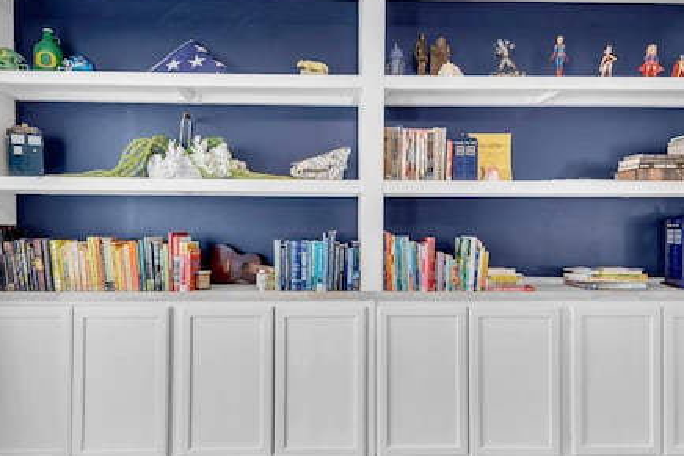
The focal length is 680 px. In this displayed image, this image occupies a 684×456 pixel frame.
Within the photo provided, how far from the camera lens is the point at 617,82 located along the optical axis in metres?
3.30

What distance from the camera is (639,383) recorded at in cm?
324

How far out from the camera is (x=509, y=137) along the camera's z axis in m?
3.60

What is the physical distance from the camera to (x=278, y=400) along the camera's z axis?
3.19 meters

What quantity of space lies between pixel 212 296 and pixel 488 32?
2037mm

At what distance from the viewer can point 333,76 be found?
330 cm

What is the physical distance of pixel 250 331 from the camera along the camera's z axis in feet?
10.5

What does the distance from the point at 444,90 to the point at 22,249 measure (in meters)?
2.17

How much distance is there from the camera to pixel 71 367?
3.16m

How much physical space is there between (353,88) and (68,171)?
1576 millimetres

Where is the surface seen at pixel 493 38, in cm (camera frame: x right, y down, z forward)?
(82, -103, 368)

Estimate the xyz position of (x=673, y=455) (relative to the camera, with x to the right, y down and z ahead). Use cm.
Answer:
(159, 109, 324)

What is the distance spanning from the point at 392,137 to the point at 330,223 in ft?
2.00

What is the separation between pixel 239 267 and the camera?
11.7 ft

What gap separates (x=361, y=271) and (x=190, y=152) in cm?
103

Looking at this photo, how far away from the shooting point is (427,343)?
3.23 meters

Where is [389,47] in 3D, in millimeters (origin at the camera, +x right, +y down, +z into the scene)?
(256, -965, 3635)

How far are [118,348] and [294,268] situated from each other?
0.90m
